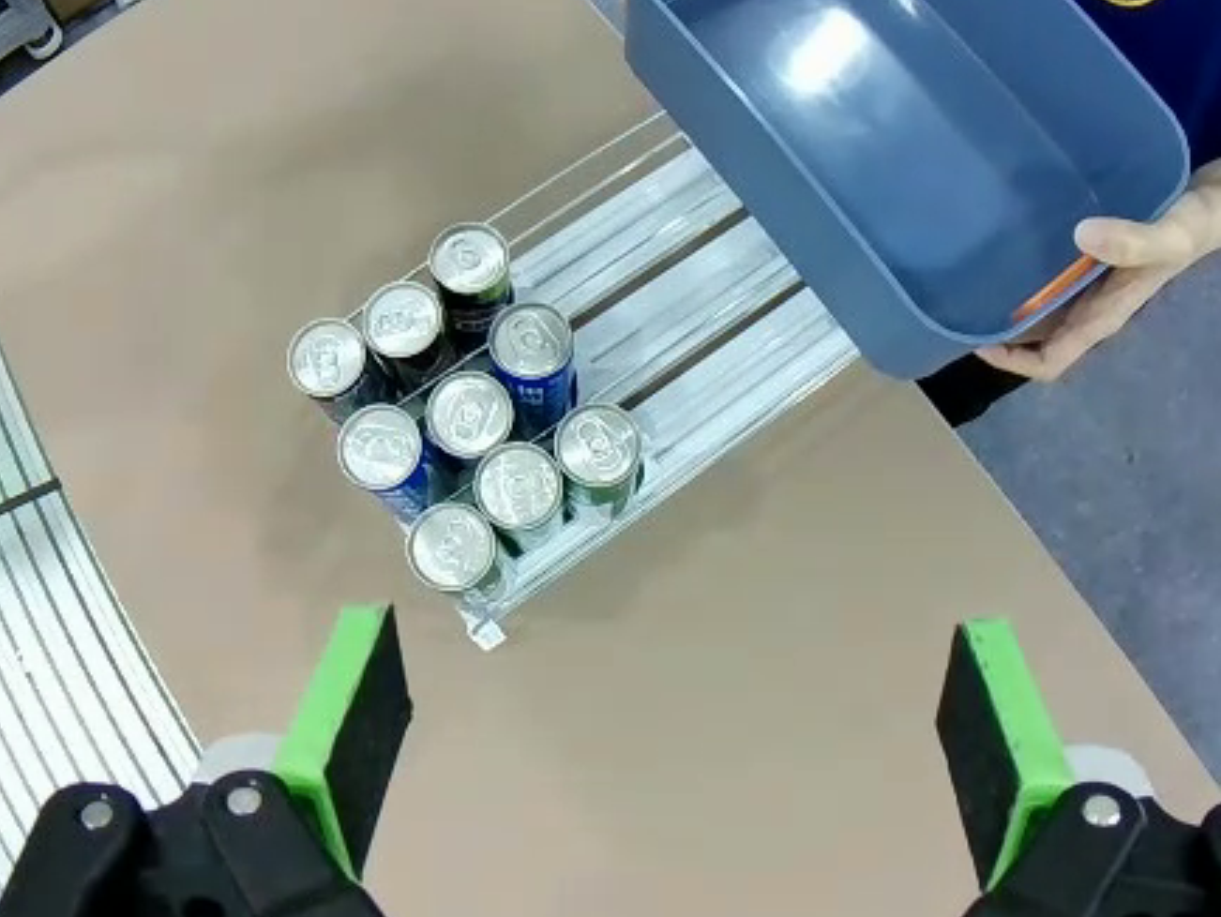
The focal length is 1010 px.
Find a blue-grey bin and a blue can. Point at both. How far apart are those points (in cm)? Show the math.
Blue-grey bin: pixel (893, 85), depth ~ 58.0 cm
Blue can: pixel (530, 333), depth ~ 61.5 cm
Gap across the image ~ 26.3 cm
Depth gap = 61.5 - 58.0 = 3.5 cm
Distance = sqrt(gap across the image**2 + depth gap**2) = sqrt(26.3**2 + 3.5**2) = 26.5 cm
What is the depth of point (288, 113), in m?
0.818
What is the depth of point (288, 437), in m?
0.728
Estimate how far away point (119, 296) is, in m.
0.757
